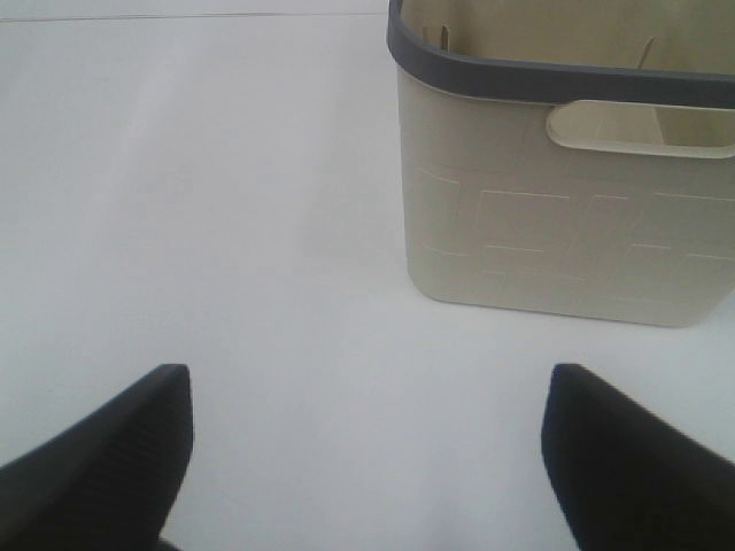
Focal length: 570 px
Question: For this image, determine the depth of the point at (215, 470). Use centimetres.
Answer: About 34.4 centimetres from the camera.

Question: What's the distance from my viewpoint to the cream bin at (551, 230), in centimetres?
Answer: The cream bin at (551, 230) sits about 32.6 centimetres away.

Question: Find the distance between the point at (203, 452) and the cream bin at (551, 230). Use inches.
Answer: Roughly 9.6 inches in a straight line.

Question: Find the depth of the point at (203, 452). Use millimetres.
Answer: 350 millimetres or so.

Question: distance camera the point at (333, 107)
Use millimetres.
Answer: Roughly 557 millimetres.

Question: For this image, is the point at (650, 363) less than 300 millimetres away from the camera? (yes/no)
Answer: No

